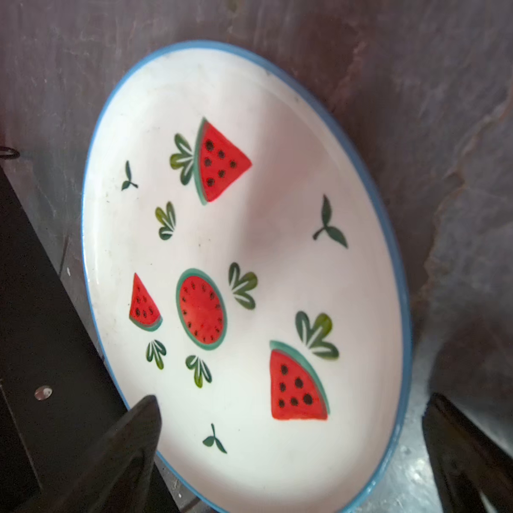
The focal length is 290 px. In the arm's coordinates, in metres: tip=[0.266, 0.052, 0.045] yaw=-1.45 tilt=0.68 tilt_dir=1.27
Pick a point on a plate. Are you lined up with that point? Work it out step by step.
Plate: at (246, 276)
Where the gripper would land, going straight down: (326, 370)
Error right in the picture ≈ -0.043 m
Error up in the picture ≈ 0.029 m
Picture right, in the arm's axes = (cos(yaw), sin(yaw)) = (cos(-1.45), sin(-1.45)) = (0.121, -0.993)
Picture up, in the arm's axes = (-sin(yaw), cos(yaw)) = (0.993, 0.121)
Move = error right × picture right + error up × picture up = -0.043 × (0.121, -0.993) + 0.029 × (0.993, 0.121) = (0.024, 0.046) m
Target = tip + move = (0.266, 0.052) + (0.024, 0.046) = (0.290, 0.098) m
Length of the move = √(0.024² + 0.046²) = 0.052 m
Lined up (within 0.02 m)? 0.052 ≥ 0.02, so no
